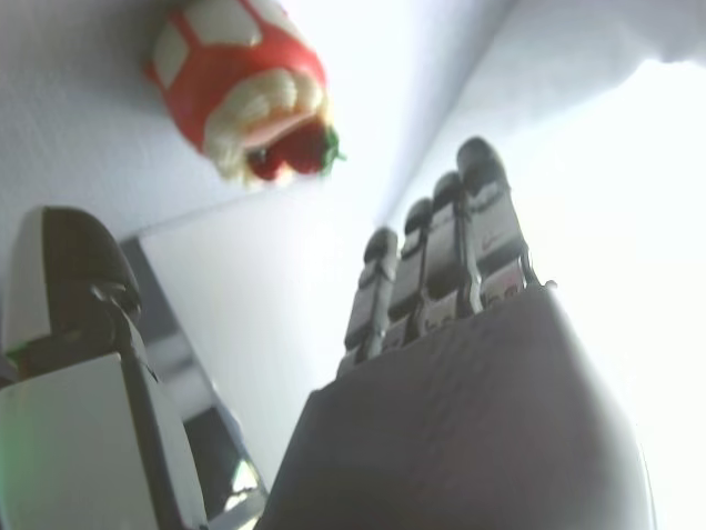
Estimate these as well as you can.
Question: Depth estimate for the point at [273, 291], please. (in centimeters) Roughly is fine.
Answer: 23 cm

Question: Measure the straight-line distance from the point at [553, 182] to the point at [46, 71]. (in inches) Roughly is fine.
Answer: 11 in

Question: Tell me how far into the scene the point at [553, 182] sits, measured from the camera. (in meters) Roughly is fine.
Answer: 0.25 m

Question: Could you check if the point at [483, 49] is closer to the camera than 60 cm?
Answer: Yes

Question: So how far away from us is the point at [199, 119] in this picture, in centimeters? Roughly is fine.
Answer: 14 cm

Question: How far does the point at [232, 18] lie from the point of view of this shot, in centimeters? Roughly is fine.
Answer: 13 cm

